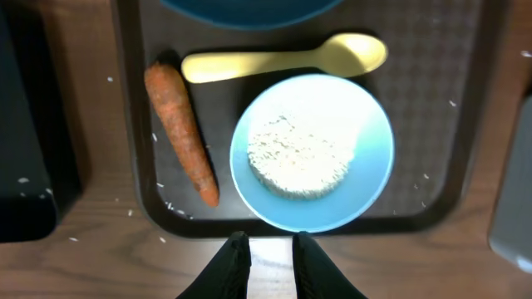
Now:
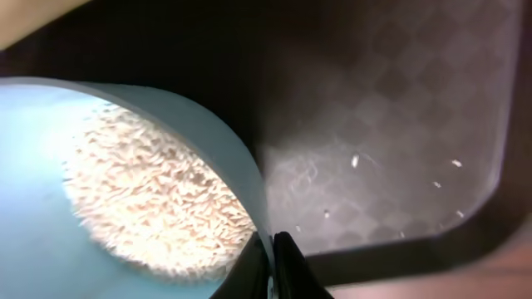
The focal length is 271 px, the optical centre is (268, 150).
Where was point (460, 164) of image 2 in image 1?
[428, 178]
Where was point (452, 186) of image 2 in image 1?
[422, 189]
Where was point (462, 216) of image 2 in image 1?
[424, 206]
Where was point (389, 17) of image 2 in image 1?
[410, 105]
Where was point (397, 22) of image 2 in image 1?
[412, 108]
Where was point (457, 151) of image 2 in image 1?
[427, 171]
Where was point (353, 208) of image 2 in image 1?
hidden
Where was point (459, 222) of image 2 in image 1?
[423, 209]
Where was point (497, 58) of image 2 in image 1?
[448, 131]
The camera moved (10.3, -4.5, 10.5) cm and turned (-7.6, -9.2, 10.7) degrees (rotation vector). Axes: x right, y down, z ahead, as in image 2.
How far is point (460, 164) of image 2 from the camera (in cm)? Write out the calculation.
Match in image 1: (428, 178)
Lens distortion: small
Corrected for the turn = (428, 178) rotated by (7.6, 9.2, -10.7) degrees = (493, 105)
Parallax in y = 105 - 164 = -59 px
Pixels from centre = 105 - 150 = -45 px
Depth = (focal length * move down - pixels from centre * move ahead) / parallax = (271 * (-4.5) - (-45) * 10.5) / (-59) = (-1219.5 - (-472.5)) / (-59) = -747 / (-59) = 12.7 cm
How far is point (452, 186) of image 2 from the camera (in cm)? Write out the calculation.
Match in image 1: (422, 189)
Lens distortion: small
Corrected for the turn = (422, 189) rotated by (7.6, 9.2, -10.7) degrees = (487, 119)
Parallax in y = 119 - 186 = -67 px
Pixels from centre = 119 - 150 = -31 px
Depth = (focal length * move down - pixels from centre * move ahead) / parallax = (271 * (-4.5) - (-31) * 10.5) / (-67) = (-1219.5 - (-325.5)) / (-67) = -894 / (-67) = 13.3 cm
